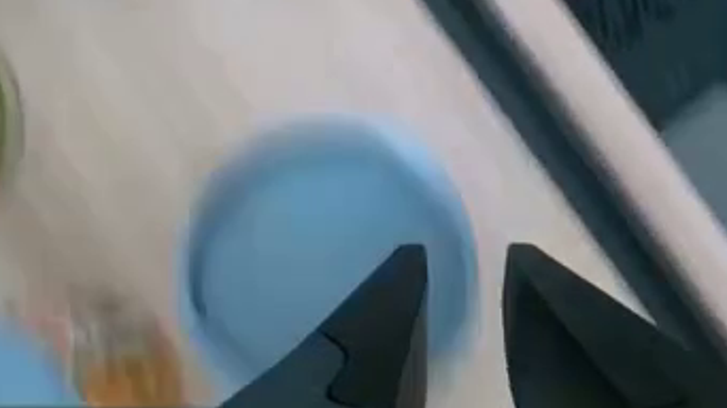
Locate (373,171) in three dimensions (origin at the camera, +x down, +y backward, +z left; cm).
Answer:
(-1.0, -19.6, -0.3)

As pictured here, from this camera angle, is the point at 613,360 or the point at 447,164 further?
the point at 447,164

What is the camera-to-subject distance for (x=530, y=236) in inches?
7.61

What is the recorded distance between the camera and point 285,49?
19.9 cm

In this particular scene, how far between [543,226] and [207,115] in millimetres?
101

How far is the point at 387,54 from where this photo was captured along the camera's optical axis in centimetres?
19.7

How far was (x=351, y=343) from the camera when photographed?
0.072 m

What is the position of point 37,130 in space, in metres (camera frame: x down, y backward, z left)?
(-0.021, -0.202, 0.094)

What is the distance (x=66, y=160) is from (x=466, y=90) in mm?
117

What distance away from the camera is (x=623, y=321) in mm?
75

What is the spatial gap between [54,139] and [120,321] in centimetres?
5.6

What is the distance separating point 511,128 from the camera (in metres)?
0.199

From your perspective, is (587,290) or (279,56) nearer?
(587,290)

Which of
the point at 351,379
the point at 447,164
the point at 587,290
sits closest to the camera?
the point at 351,379

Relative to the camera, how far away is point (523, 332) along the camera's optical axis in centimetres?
8.8

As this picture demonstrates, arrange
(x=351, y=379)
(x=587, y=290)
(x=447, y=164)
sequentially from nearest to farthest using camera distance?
(x=351, y=379) → (x=587, y=290) → (x=447, y=164)

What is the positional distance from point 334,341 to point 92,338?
14.8 centimetres

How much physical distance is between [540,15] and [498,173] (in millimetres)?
58

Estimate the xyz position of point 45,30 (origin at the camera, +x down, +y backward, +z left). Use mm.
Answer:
(-51, -203, 93)

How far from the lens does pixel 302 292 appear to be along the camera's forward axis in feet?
0.639

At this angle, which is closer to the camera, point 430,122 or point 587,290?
point 587,290

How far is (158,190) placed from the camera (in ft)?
0.654
